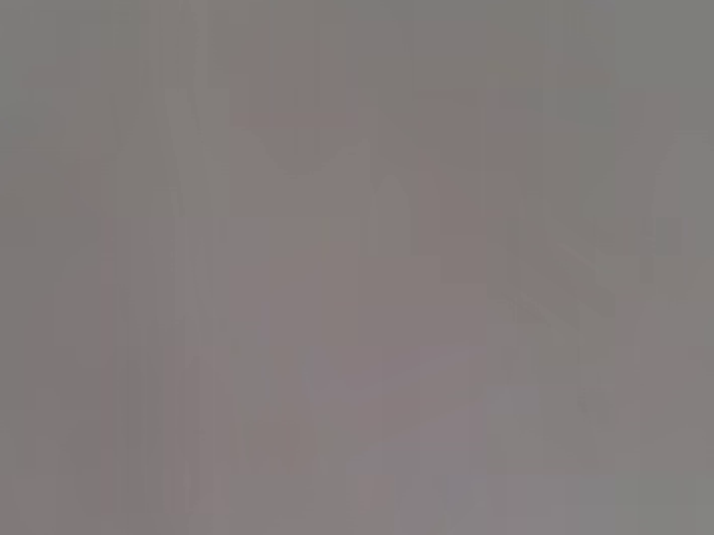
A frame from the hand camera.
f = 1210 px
Q: How far does the point at (393, 107) sit from the point at (515, 161), in inches? Use a full sentence.
A: The direct distance between the point at (515, 161) and the point at (393, 107) works out to 2.2 inches.
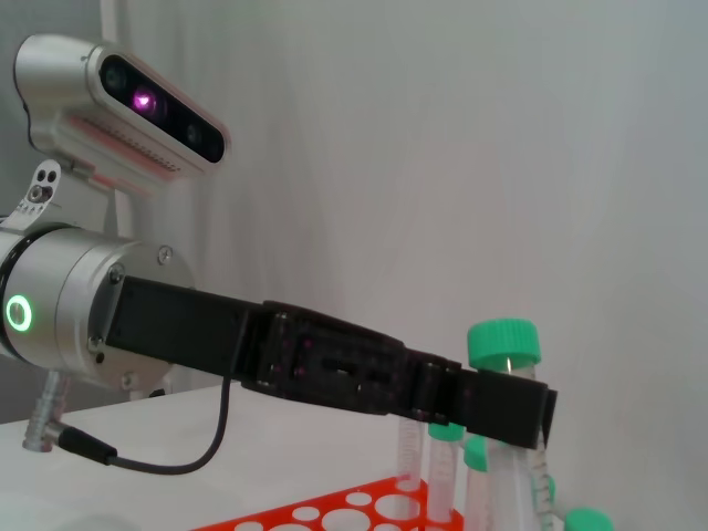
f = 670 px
Q: How far does the point at (618, 75) sit from the point at (324, 285), in inches? Use a full sentence.
A: The direct distance between the point at (324, 285) and the point at (618, 75) works out to 17.4 inches.
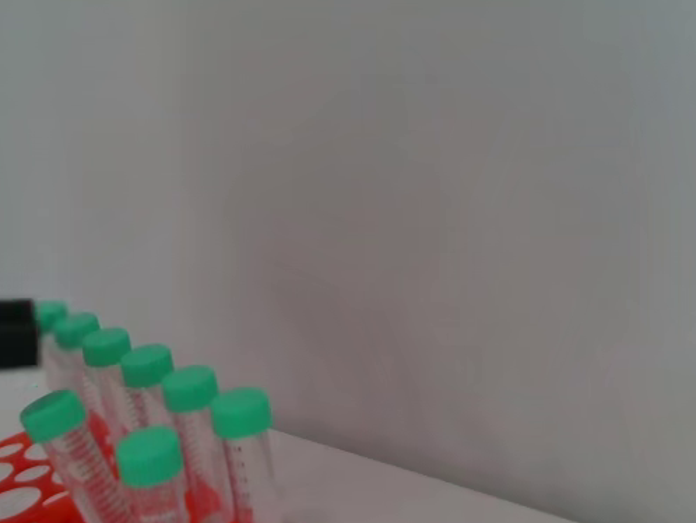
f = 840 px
Q: How far does the point at (337, 169) sit from the point at (528, 364), in inches? Use a full sentence.
A: The direct distance between the point at (528, 364) and the point at (337, 169) works out to 5.8 inches.
